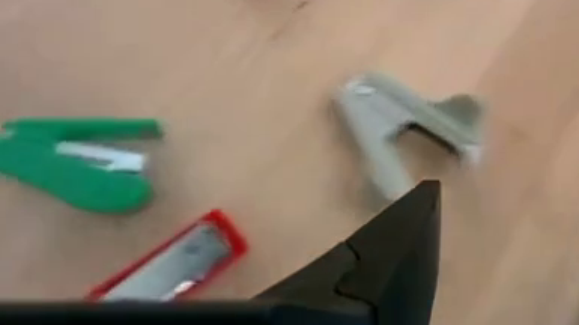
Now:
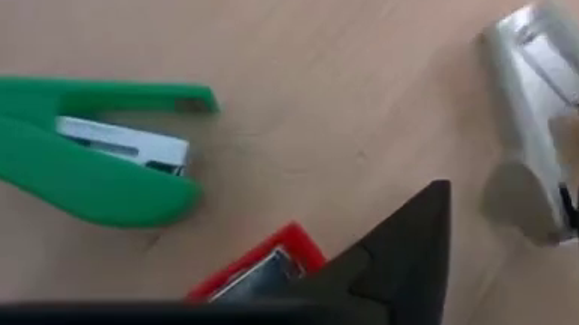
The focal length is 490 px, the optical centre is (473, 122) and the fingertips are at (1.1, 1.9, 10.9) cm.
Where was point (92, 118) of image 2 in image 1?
[80, 142]
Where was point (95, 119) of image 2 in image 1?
[82, 143]
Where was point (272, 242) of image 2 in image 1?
[202, 221]
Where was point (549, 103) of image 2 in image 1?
[384, 129]
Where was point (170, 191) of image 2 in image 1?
[132, 188]
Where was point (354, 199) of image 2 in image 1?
[262, 193]
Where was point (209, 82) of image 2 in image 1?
[160, 115]
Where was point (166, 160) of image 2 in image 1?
[130, 168]
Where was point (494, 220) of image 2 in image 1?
[355, 205]
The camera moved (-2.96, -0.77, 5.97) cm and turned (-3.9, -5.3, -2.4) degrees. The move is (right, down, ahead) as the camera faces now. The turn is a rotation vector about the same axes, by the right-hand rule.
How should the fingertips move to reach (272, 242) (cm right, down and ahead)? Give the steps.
Same point in image 1: (202, 221)
Lens distortion: small
Without the rotation = (202, 221) rotated by (3.9, 5.3, 2.4) degrees = (258, 173)
Shift in y = 173 − 242 = -69 px
Pixels from centre = 173 − 122 = 51 px
Depth = (focal length × move down − pixels from centre × move ahead) ÷ shift = (490 × (-0.77) − 51 × 5.97) ÷ (-69) = (-377.3 − 304.47) ÷ (-69) = -681.77 ÷ (-69) = 9.9 cm
Right of the camera = (x − centre x) × depth ÷ focal length = (272 − 473) × 9.9 ÷ 490 = -4.1 cm
Down from the camera = (y − centre y) × depth ÷ focal length = (242 − 122) × 9.9 ÷ 490 = 2.4 cm
From the fingertips = (right, down, depth) − fingertips = (-4.1, 2.4, 9.9) − (1.1, 1.9, 10.9) = (-5.2, 0.5, -1.0) cm
Would closing now pinch that exact spot? no
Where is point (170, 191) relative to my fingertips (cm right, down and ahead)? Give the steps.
Same point in image 1: (132, 188)
Lens distortion: small
Without the rotation = (132, 188) rotated by (3.9, 5.3, 2.4) degrees = (195, 139)
Shift in y = 139 − 191 = -52 px
Pixels from centre = 139 − 122 = 17 px
Depth = (focal length × move down − pixels from centre × move ahead) ÷ shift = (490 × (-0.77) − 17 × 5.97) ÷ (-52) = (-377.3 − 101.49) ÷ (-52) = -478.79 ÷ (-52) = 9.2 cm
Right of the camera = (x − centre x) × depth ÷ focal length = (170 − 473) × 9.2 ÷ 490 = -5.7 cm
Down from the camera = (y − centre y) × depth ÷ focal length = (191 − 122) × 9.2 ÷ 490 = 1.3 cm
From the fingertips = (right, down, depth) − fingertips = (-5.7, 1.3, 9.2) − (1.1, 1.9, 10.9) = (-6.8, -0.6, -1.7) cm
Would closing now pinch that exact spot? no
